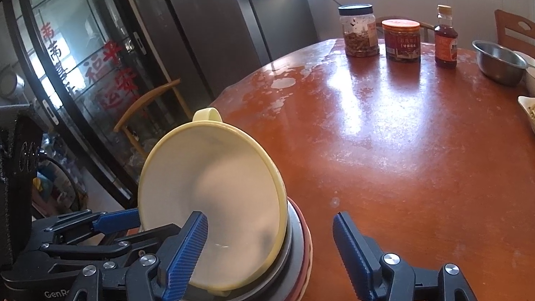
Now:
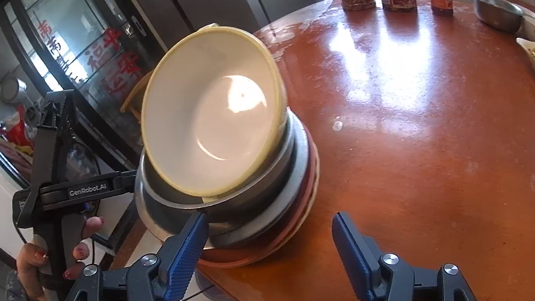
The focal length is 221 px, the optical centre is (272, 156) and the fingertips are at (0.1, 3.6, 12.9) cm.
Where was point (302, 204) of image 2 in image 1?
[297, 289]
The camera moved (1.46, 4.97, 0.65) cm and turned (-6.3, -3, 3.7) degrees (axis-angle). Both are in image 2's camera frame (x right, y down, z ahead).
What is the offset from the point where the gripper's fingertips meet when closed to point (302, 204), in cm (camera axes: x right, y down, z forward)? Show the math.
In image 1: (297, 289)
Lens distortion: too large to triangulate
Depth ≈ 15.0 cm
Right of the camera = (x − centre x) × depth / focal length = (302 − 272) × 15.0 / 221 = 2.0 cm
Down from the camera = (y − centre y) × depth / focal length = (204 − 156) × 15.0 / 221 = 3.3 cm
From the fingertips = (right, down, depth) − fingertips = (2.0, 3.3, 15.0) − (0.1, 3.6, 12.9) = (1.9, -0.3, 2.1) cm
Would closing now pinch that exact spot? no
